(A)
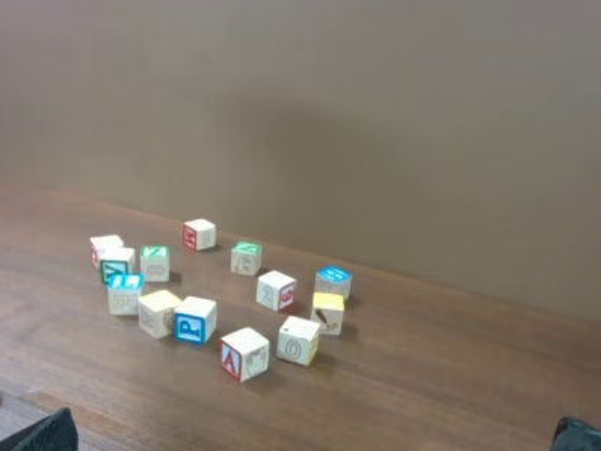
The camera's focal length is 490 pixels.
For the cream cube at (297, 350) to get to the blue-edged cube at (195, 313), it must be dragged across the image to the left.
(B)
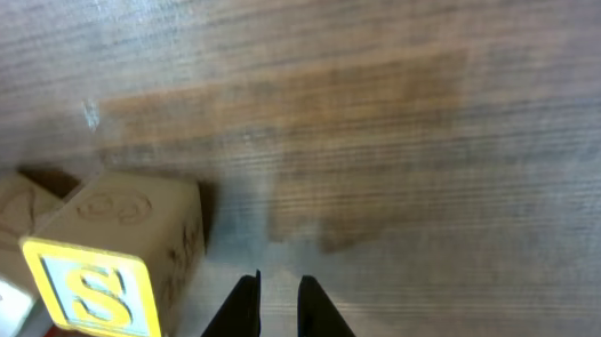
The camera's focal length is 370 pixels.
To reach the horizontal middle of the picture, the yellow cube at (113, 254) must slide right.
